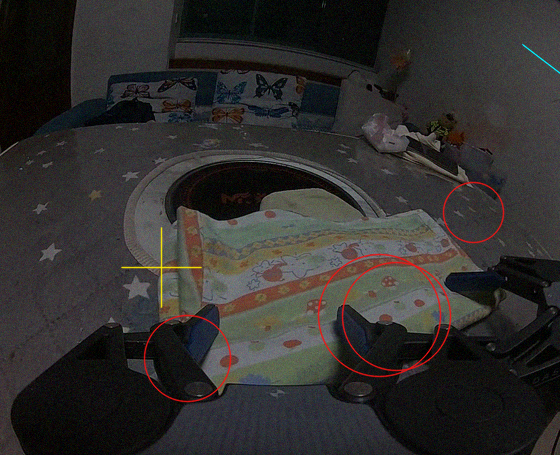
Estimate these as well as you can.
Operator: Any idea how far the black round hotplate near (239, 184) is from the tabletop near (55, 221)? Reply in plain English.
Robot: From the black round hotplate near (239, 184) to the tabletop near (55, 221) it is 9.2 in.
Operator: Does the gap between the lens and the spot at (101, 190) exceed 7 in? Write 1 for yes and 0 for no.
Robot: 1
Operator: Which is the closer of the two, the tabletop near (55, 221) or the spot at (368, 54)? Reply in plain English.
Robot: Comparing the tabletop near (55, 221) with the spot at (368, 54), the nearer to the camera is the tabletop near (55, 221).
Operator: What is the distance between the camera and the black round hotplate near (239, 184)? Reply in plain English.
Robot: The z-distance from the camera to the black round hotplate near (239, 184) is 13.8 in.
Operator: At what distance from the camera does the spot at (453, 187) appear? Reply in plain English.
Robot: The camera is separated from the spot at (453, 187) by 21.1 in.
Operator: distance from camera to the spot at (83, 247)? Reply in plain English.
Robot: The range from the camera to the spot at (83, 247) is 8.0 in.
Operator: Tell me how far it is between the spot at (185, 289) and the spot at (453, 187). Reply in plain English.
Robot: The spot at (185, 289) and the spot at (453, 187) sit about 23.9 in from each other.
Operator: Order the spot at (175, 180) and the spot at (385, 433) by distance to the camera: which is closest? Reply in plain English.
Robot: Looking at the spot at (175, 180) and the spot at (385, 433), the camera sits closer to the spot at (385, 433).
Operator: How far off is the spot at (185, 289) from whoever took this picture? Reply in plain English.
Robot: From the lens, the spot at (185, 289) is about 6.5 in away.
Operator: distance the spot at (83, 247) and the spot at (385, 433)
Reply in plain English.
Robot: The distance separating the spot at (83, 247) and the spot at (385, 433) is roughly 10.2 in.
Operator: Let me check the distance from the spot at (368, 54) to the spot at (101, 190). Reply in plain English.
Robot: The distance from the spot at (368, 54) to the spot at (101, 190) is 125.9 in.
